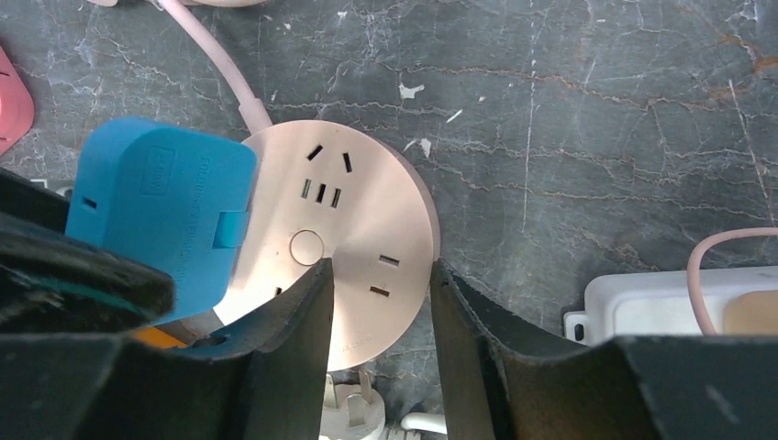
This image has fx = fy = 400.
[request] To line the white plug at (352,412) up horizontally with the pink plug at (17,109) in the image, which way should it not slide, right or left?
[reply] Right
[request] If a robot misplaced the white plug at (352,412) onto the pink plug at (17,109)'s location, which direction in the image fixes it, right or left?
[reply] Right
